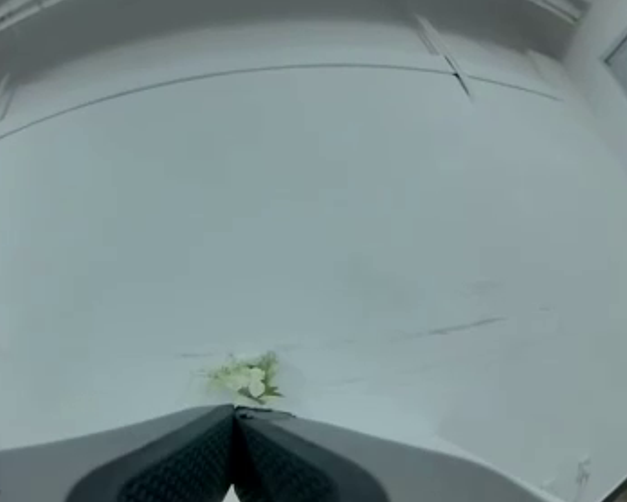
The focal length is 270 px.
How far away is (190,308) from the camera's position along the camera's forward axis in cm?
73.3

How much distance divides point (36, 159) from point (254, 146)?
3.367 ft

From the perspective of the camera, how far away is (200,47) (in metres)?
1.141

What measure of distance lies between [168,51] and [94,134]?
0.622m

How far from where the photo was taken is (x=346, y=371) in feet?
2.491

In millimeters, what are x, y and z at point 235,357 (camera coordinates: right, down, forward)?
(-193, 277, 650)

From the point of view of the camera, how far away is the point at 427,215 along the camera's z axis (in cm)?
97.5

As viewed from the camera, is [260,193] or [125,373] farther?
[260,193]

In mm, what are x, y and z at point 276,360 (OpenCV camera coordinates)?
(-86, 285, 671)

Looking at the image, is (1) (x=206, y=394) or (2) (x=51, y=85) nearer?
(1) (x=206, y=394)

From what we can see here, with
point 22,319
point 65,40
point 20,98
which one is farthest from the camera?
point 65,40

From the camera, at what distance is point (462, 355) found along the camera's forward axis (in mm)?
839

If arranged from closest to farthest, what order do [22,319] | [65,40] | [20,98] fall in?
[22,319]
[20,98]
[65,40]

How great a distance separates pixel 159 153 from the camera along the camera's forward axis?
34.93 inches

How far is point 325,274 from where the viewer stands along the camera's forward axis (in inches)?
33.09

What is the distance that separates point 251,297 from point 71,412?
0.712 meters

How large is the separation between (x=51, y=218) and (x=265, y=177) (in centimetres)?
85.6

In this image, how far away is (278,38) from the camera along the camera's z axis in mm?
1222

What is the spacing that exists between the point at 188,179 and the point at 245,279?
423 mm

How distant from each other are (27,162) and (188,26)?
1161 mm

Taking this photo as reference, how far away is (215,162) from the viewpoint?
0.907 metres

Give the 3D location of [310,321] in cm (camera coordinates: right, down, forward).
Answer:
(-0.3, 20.3, 78.7)
